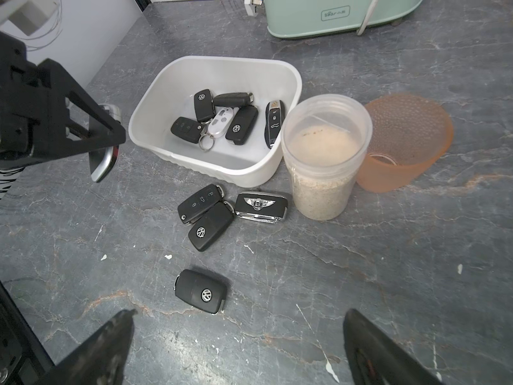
Is the translucent cup at column 327, row 129 less than 5.9cm from the gripper's fingertips? Answer yes or no.
Answer: no
Which side would I find the Bentley key at column 275, row 108 on relative to my fingers, left or right?
Answer: Easy: right.
How does the arm need to move the fingertips, in the gripper frame, to reach the black VW key at column 243, row 122? Roughly is fine.
Answer: It's 1cm to the right, 3cm up and 28cm forward.
quick check: the black car key at column 198, row 290 left or right of the tool tip
Answer: I'm going with left.
How much does the wrist need to advance for the fingertips to be even with the black car key at column 198, row 290? Roughly is fine.
Answer: I'd say 12cm.
